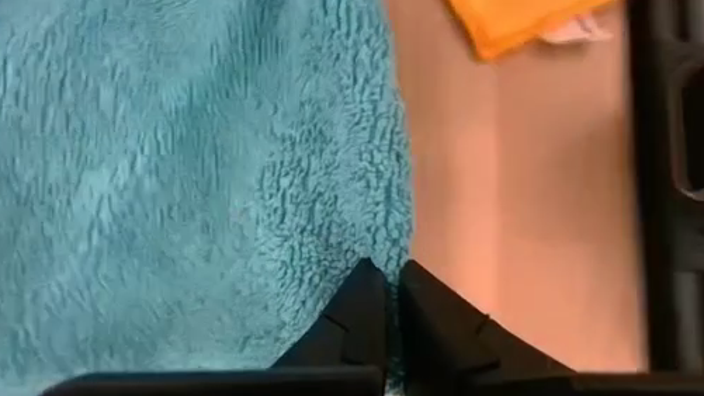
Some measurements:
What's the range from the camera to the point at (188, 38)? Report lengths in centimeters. 15.0 centimeters
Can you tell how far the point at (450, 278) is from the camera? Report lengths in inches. 5.8 inches
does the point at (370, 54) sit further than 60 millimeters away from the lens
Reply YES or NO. YES
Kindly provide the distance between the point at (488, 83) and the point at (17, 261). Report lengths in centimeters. 16.3 centimeters
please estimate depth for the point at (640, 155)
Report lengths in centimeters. 16.1 centimeters
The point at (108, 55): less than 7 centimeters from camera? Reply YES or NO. NO
